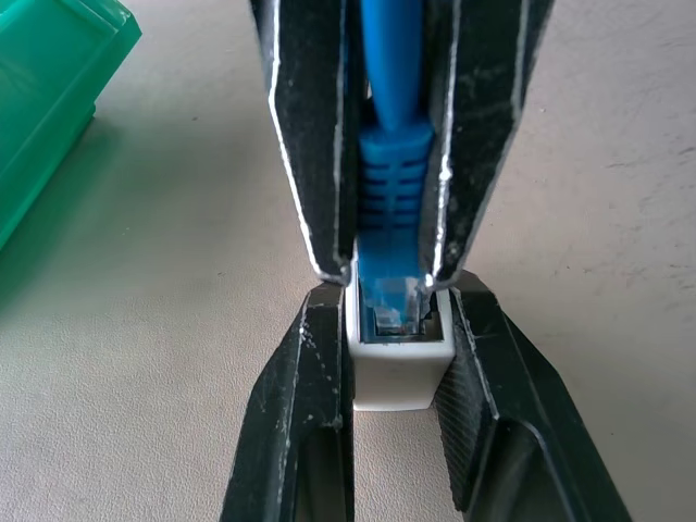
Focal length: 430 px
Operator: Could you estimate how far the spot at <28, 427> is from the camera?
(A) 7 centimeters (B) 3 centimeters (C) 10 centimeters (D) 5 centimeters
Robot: C
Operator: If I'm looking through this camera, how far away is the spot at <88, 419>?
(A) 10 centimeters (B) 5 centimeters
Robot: A
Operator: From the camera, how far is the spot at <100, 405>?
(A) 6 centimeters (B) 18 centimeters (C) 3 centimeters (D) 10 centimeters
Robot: D
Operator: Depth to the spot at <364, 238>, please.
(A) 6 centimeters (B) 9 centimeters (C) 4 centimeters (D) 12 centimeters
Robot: A
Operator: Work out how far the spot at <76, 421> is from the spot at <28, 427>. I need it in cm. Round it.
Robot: 1 centimeter
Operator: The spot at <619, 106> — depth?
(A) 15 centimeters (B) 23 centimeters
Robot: A
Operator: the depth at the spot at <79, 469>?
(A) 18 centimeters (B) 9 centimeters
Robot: B
